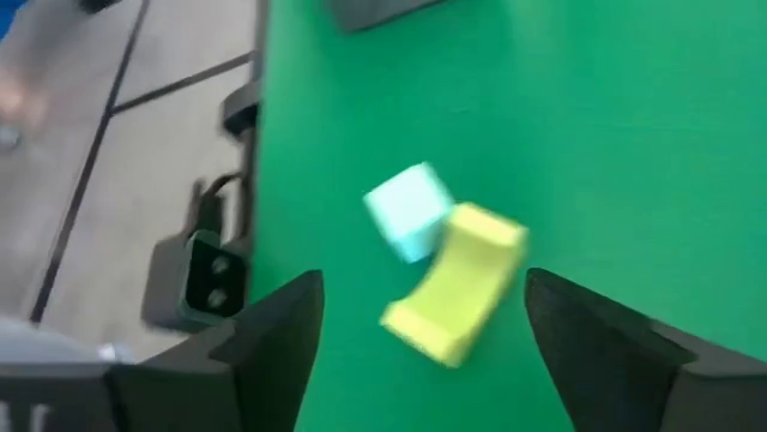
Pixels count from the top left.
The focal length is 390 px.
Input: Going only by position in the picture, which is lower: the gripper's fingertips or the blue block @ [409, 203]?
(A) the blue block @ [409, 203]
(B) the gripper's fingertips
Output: B
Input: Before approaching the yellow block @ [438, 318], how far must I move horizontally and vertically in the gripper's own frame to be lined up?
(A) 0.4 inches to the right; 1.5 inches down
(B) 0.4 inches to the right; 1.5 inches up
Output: A
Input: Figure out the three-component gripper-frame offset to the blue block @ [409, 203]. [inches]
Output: 0.0 inches to the left; 0.0 inches up; 2.7 inches forward.
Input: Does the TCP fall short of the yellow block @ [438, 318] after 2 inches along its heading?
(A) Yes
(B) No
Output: B
